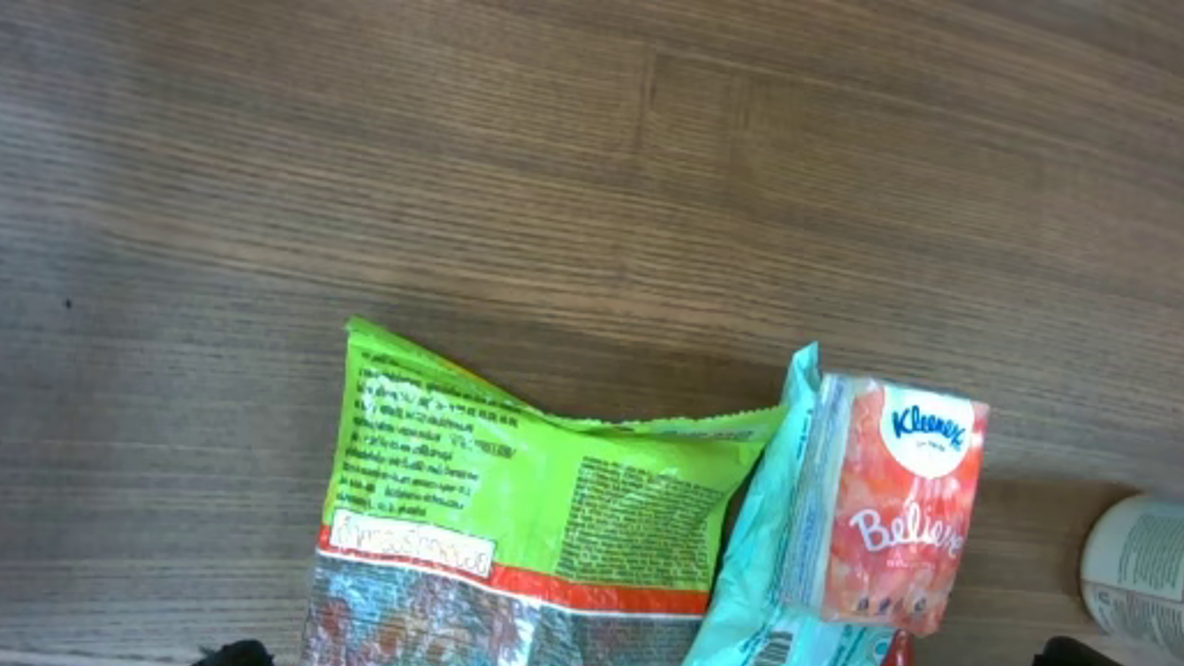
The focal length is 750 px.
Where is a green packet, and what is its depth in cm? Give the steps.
Pixel: (521, 526)
Edges: (314, 574), (690, 641)
Size in pixels = √((690 - 314)² + (641 - 574)²) = 382 px
Actual size ≈ 12.1 cm
Distance = focal length × actual size / size in pixels = 750 × 12.1 / 382 = 23.8 cm
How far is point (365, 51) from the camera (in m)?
0.24
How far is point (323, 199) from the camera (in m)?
0.24
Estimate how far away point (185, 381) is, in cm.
22.9
